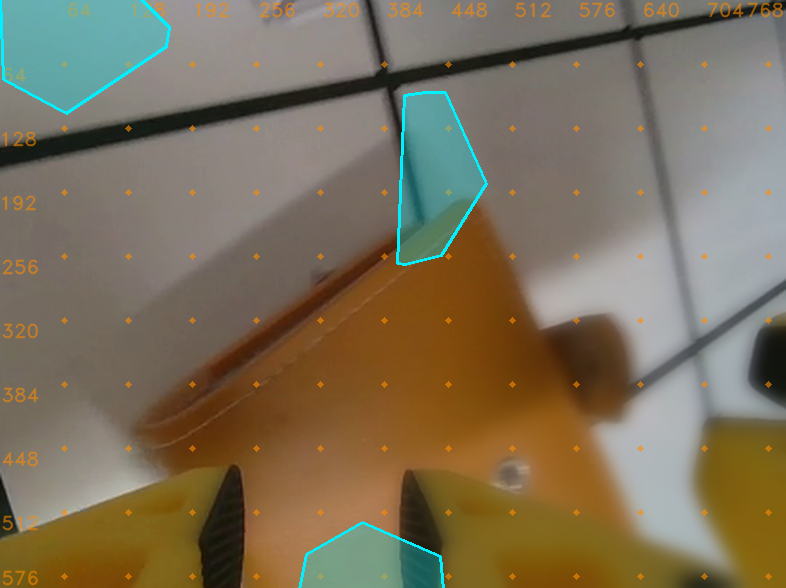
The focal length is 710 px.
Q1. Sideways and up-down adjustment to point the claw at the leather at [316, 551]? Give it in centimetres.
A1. 0.1 cm left, 3.1 cm down

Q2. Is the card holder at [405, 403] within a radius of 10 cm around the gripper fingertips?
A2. Yep

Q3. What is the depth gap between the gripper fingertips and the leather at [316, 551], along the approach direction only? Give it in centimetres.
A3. Approx. 1.8 cm

